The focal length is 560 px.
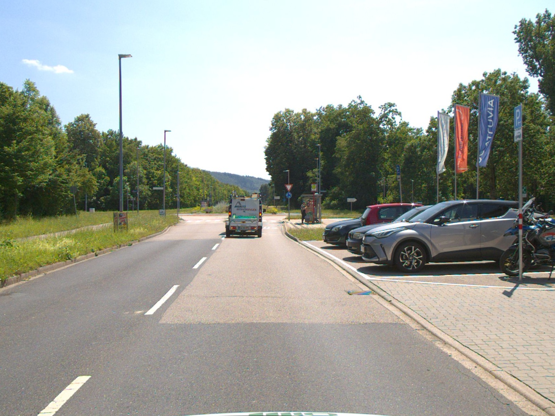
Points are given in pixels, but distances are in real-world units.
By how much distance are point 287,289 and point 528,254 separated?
503 cm

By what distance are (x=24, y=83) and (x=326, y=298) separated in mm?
39327

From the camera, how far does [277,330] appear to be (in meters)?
6.98

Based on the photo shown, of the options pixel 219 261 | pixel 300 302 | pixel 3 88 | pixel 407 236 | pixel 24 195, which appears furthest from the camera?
pixel 24 195

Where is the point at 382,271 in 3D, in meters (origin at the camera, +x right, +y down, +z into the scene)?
(2.40, 1.39, 12.97)

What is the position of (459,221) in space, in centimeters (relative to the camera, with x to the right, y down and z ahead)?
(408, 29, 1264)

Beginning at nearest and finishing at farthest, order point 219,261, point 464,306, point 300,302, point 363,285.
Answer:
1. point 464,306
2. point 300,302
3. point 363,285
4. point 219,261

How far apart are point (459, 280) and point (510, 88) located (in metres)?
36.5

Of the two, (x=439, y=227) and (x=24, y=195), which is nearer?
(x=439, y=227)

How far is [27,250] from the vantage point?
15.1m

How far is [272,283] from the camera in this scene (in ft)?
37.5

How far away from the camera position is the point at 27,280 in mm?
12540

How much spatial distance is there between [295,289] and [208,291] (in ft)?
5.45

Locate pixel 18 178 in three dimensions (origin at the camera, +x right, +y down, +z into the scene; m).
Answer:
(-18.20, -1.97, 38.92)

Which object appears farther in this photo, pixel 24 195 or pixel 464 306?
pixel 24 195

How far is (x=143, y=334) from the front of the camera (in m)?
6.74

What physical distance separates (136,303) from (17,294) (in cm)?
334

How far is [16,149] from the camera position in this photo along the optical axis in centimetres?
3714

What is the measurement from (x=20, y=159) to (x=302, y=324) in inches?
1407

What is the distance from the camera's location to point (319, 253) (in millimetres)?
18244

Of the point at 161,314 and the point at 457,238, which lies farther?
the point at 457,238

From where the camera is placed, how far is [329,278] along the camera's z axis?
12.2 m

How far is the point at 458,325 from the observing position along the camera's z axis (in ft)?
24.1
